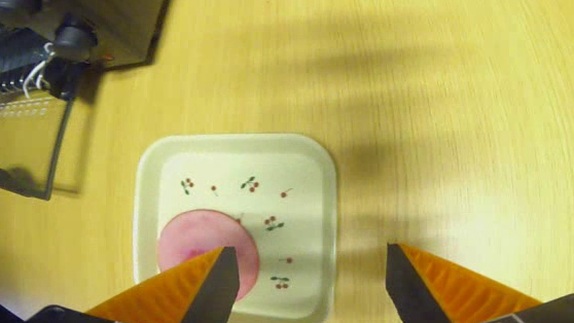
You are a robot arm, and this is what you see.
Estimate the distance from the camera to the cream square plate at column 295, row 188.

Somewhere near 23.1 centimetres.

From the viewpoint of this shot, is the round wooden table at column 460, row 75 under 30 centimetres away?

yes

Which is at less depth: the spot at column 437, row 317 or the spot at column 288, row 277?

Going with the spot at column 437, row 317.

